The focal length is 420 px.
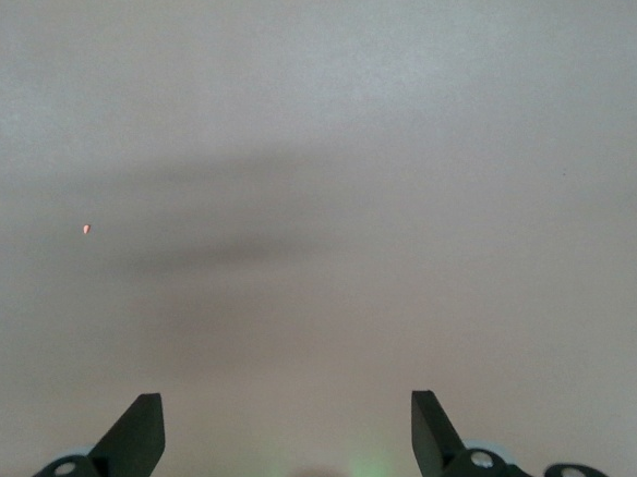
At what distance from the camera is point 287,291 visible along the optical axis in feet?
1.997

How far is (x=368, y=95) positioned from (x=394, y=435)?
530 mm

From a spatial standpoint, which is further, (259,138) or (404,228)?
(404,228)

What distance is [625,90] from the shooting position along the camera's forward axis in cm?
53.4

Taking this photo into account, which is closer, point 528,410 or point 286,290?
point 286,290

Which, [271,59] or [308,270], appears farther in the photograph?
[308,270]

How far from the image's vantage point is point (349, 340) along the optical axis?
24.92 inches

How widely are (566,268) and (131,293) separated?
62.9 cm

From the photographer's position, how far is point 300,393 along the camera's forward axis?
0.660 m

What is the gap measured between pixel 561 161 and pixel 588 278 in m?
0.181

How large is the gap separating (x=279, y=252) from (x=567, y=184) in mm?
401

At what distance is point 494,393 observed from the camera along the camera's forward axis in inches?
26.12

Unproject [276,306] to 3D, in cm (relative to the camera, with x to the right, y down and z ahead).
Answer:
(-6.1, 10.0, 61.5)

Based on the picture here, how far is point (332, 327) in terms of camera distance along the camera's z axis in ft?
2.056

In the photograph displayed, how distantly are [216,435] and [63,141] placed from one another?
49.8 centimetres

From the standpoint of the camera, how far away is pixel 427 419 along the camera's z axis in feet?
0.415

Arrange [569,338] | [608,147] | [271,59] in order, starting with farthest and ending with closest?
1. [569,338]
2. [608,147]
3. [271,59]

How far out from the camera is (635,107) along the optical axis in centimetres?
53.9

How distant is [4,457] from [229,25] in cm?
77.3

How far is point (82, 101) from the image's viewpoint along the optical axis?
532 millimetres

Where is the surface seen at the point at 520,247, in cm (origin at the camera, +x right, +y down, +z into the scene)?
(28.5, 1.3, 59.3)

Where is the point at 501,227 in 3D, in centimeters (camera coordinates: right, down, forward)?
(25.3, -1.6, 58.5)

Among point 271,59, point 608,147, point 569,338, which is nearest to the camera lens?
point 271,59
